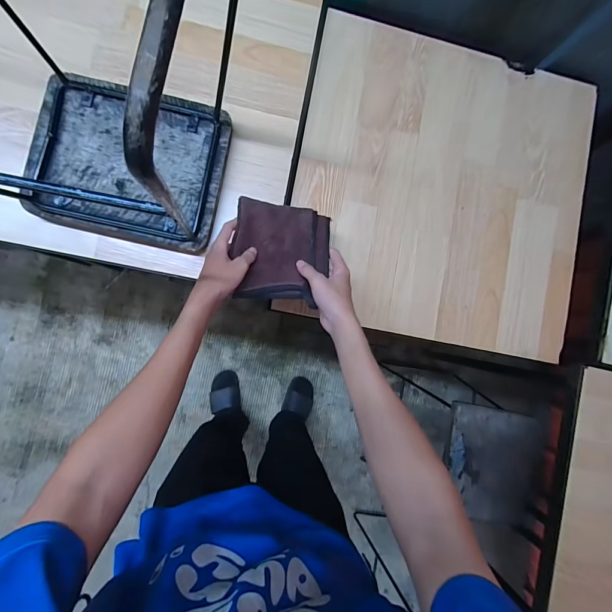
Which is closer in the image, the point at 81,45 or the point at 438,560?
the point at 438,560

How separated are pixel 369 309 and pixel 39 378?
127.7 cm

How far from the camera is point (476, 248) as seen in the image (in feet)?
2.259

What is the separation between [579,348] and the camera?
753 mm

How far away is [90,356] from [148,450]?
113.5 centimetres

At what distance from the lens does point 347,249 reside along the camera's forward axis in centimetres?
65.8

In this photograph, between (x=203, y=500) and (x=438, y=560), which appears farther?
(x=203, y=500)

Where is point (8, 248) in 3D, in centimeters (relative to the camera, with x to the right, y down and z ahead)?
(-108.7, -21.1, 121.1)

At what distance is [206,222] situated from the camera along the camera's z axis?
0.561 metres

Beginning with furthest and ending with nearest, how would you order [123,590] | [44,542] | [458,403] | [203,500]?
[458,403] → [203,500] → [123,590] → [44,542]

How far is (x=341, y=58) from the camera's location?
0.658m

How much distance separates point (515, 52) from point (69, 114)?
0.857 metres

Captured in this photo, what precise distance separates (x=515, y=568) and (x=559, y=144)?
58.43 inches

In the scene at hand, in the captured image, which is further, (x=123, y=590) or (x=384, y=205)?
(x=384, y=205)

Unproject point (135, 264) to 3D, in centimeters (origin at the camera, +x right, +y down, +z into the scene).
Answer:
(-29.0, -7.0, 57.1)

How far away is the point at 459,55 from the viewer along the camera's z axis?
68.9 cm

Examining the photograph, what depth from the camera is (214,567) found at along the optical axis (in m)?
0.337

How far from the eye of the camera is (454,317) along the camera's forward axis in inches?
26.91

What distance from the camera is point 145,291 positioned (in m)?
1.304

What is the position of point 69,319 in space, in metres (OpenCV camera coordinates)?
(-0.896, 0.051, 1.265)

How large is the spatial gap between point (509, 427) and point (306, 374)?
0.702 m

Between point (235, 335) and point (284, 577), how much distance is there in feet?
3.487

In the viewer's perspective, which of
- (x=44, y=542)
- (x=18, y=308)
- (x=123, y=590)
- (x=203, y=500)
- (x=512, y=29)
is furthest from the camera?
(x=18, y=308)
